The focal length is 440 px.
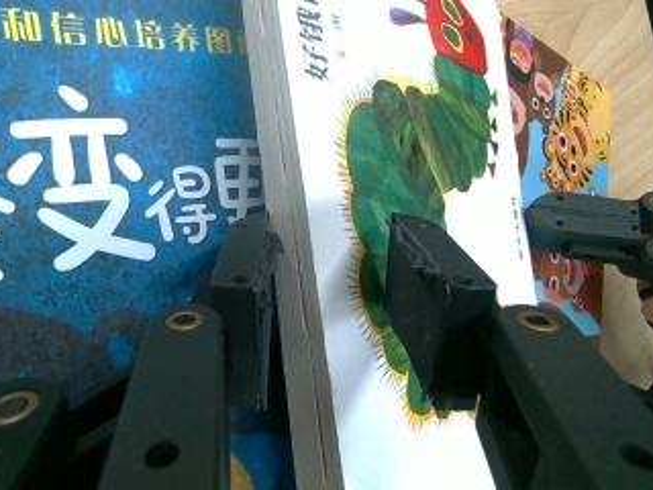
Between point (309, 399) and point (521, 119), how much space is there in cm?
17.6

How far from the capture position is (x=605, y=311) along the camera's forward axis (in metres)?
0.285

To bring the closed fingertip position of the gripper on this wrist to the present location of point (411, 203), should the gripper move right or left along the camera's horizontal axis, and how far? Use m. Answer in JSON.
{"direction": "right", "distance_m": 0.024}

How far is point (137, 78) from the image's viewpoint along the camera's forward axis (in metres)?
0.105

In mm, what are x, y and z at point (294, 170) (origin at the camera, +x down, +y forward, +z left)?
(-17, 98, 7)

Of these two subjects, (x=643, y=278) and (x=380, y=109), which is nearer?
(x=380, y=109)

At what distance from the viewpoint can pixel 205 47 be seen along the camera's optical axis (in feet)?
0.378

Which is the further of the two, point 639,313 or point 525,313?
point 639,313

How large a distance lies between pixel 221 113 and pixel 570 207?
147 mm

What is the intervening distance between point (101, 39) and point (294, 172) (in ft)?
0.186

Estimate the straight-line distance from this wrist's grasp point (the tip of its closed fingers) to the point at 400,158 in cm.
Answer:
3.5

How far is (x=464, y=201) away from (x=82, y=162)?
0.115m

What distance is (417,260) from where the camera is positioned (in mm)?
90

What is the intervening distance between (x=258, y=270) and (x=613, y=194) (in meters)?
0.306

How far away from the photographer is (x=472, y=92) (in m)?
0.166

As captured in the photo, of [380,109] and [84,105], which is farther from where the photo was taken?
[380,109]

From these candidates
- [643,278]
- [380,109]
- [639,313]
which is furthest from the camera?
[639,313]

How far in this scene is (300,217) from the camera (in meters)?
0.098

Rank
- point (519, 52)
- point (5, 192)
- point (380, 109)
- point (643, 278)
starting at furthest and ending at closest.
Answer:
point (519, 52)
point (643, 278)
point (380, 109)
point (5, 192)

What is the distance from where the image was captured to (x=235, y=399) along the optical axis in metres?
0.080

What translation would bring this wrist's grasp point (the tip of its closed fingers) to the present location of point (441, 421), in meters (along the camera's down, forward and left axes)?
(0.048, 0.016, -0.032)

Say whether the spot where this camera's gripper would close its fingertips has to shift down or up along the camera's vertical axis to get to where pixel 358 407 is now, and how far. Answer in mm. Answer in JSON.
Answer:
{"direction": "down", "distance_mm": 35}

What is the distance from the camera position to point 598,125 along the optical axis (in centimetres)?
25.9

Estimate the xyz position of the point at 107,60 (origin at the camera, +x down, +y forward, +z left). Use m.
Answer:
(-0.044, 0.101, 0.052)

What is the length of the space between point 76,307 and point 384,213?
0.255ft

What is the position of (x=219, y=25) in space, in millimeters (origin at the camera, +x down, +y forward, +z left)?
(-60, 118, 29)

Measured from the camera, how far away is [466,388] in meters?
0.083
